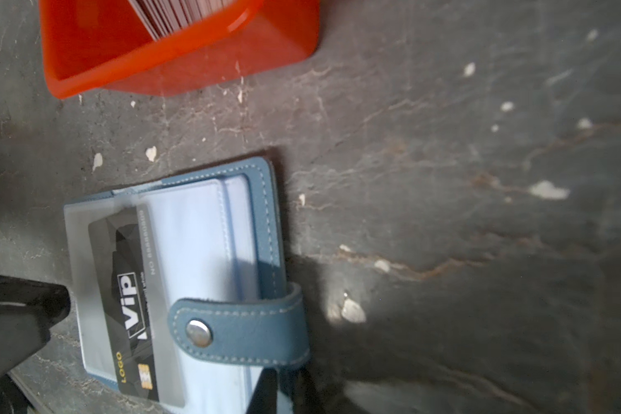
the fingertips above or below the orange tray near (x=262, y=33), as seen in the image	Below
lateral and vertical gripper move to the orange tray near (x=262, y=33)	Left 0.4 cm / up 9.5 cm
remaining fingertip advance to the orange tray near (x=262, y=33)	1.7 cm
